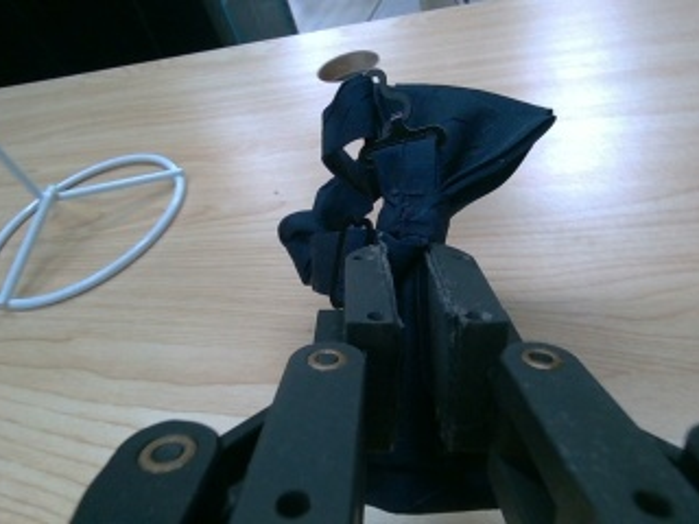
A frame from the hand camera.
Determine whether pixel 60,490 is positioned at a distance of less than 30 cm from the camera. Yes.
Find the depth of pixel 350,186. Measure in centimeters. 13.4 cm.
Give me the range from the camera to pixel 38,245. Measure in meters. 0.310 m.
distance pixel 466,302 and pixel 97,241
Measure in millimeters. 277 mm.
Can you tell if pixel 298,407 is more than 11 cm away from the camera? No.
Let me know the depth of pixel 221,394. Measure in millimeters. 193 mm.
